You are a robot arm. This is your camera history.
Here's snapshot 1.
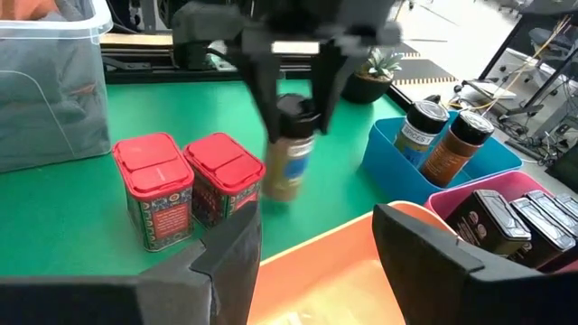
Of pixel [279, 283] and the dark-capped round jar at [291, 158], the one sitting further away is the dark-capped round jar at [291, 158].
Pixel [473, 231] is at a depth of 29 centimeters.
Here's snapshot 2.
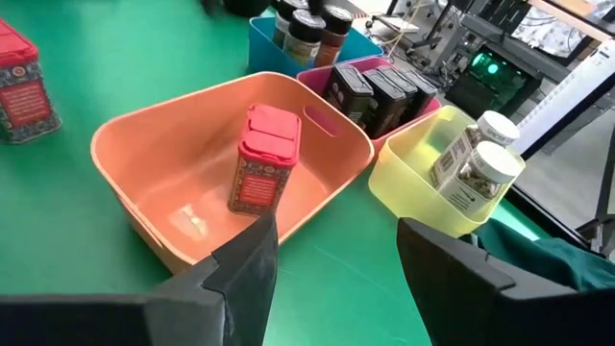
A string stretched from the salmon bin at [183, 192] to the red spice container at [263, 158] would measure 10 centimeters.
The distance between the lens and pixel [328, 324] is 26 centimeters.
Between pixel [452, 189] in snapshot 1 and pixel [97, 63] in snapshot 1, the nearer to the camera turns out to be pixel [97, 63] in snapshot 1.
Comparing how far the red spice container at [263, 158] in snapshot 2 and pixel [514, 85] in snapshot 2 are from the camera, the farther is pixel [514, 85] in snapshot 2.
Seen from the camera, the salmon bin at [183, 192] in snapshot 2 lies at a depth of 29 centimeters.
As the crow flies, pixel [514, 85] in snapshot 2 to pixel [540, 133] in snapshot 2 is 131 centimeters.
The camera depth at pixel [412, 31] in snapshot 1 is 419 centimeters.
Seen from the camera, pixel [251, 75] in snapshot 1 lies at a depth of 22 centimeters.
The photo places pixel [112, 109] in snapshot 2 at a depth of 33 centimeters.
